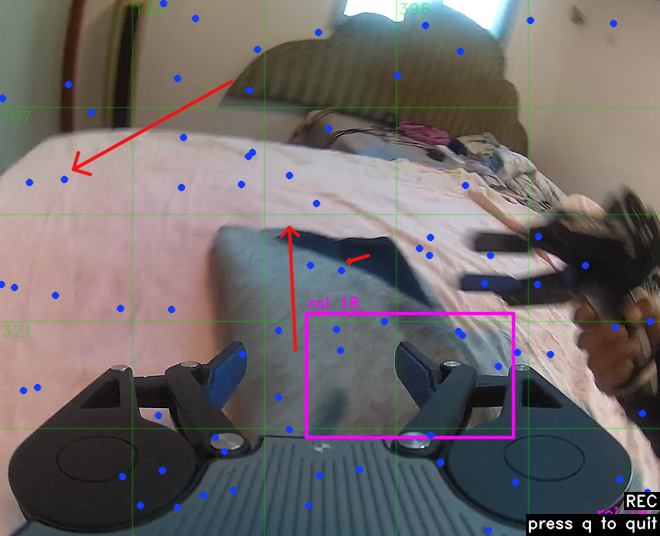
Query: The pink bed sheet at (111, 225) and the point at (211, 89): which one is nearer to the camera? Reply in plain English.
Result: the pink bed sheet at (111, 225)
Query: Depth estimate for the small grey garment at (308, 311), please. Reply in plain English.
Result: That's 213 mm.
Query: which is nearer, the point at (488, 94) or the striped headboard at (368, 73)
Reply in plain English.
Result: The striped headboard at (368, 73), by the look of it.
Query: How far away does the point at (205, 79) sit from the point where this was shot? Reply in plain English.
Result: Roughly 1045 mm from the viewpoint.
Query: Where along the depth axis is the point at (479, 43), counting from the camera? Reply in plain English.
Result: That's 1210 mm.
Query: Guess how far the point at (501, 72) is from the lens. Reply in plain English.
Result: 1344 mm.
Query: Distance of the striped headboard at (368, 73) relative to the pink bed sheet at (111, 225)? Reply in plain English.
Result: I get 1298 mm.
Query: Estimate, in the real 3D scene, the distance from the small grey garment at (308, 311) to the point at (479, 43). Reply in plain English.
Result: That's roughly 1734 mm.
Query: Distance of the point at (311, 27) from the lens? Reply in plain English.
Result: Around 1051 mm.
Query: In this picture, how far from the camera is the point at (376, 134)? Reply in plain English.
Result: Depth: 1094 mm.
